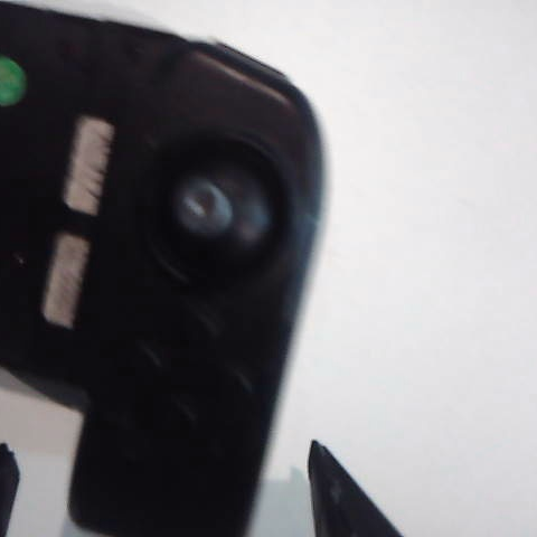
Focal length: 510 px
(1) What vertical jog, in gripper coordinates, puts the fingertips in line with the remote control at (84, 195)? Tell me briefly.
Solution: Go 1.6 in up.
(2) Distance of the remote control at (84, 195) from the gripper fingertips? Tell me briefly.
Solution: Roughly 2.2 in.
